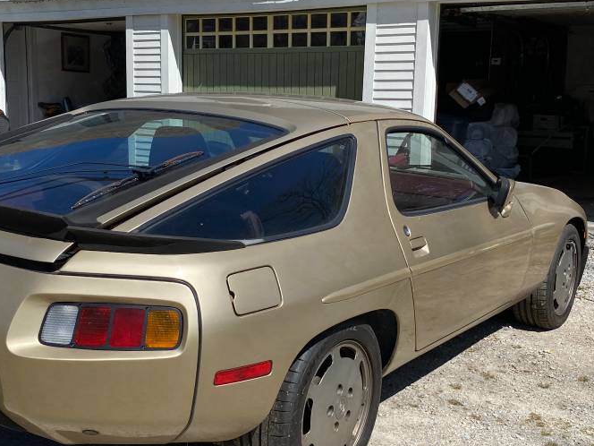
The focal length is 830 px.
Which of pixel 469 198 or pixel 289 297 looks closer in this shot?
pixel 289 297

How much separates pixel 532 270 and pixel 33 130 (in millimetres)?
2829

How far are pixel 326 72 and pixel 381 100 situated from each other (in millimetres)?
943

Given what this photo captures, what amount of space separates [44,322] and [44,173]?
933mm

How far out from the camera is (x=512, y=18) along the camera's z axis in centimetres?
1400

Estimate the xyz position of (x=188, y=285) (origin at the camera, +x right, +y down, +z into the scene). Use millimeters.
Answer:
(-337, 193, 2570)

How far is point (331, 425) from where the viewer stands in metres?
3.15

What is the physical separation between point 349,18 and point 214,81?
92.8 inches

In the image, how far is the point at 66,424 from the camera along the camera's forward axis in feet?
8.56

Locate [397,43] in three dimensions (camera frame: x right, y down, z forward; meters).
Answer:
(1.24, -2.22, 10.33)

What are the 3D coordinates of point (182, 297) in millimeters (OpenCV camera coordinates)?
(-351, 230, 2548)

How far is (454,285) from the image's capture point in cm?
387

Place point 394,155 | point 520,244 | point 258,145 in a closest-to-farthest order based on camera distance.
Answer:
point 258,145
point 394,155
point 520,244

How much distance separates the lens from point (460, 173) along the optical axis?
4.33 m

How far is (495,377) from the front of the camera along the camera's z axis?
4548mm

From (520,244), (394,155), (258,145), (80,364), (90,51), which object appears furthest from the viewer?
(90,51)

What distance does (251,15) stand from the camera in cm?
1167

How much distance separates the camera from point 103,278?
8.33ft

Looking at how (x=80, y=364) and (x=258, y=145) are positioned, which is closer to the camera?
(x=80, y=364)

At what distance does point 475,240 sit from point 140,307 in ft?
6.72

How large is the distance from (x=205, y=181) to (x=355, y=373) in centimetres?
99

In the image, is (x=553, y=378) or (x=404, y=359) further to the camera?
(x=553, y=378)

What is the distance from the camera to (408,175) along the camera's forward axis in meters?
3.92
